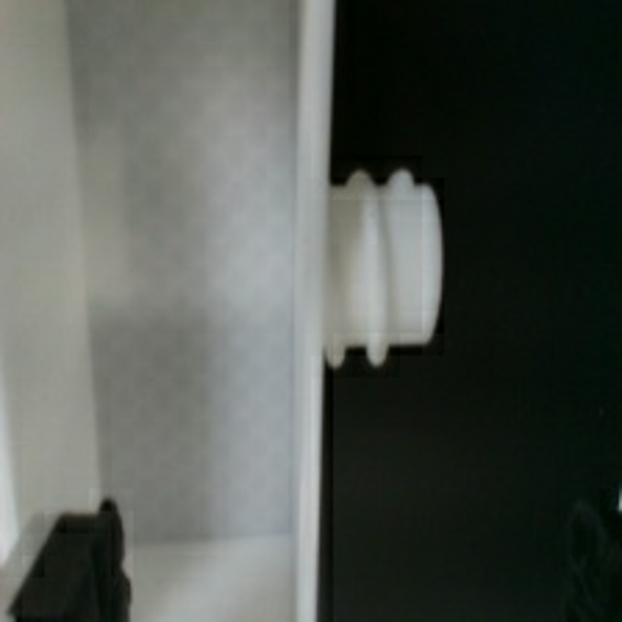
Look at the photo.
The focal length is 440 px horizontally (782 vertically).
Prompt: quick check: the point at (606, 451) or the point at (129, 231) closer to cam? Tell me briefly.
Response: Should be the point at (129, 231).

Prompt: How far does the camera sit from the point at (140, 456)? Answer in centimeters. Tell me briefly.
Response: About 13.8 cm.

Prompt: What's the depth of the point at (115, 270) in this frame? Answer in centimeters. Tell me briefly.
Response: Roughly 12.7 cm from the viewpoint.

Prompt: Measure the point at (409, 148) to the point at (115, 270), straight line. Answer in centimeters. Tell me briefly.
Response: About 8.8 cm apart.

Prompt: From this vantage point, how far off is the point at (517, 584)? Answer in centimeters. Tell me briefly.
Response: Approximately 16.1 cm.

Prompt: For this image, determine the depth of the point at (409, 148). Answer in centimeters. Tell me briefly.
Response: About 12.9 cm from the camera.

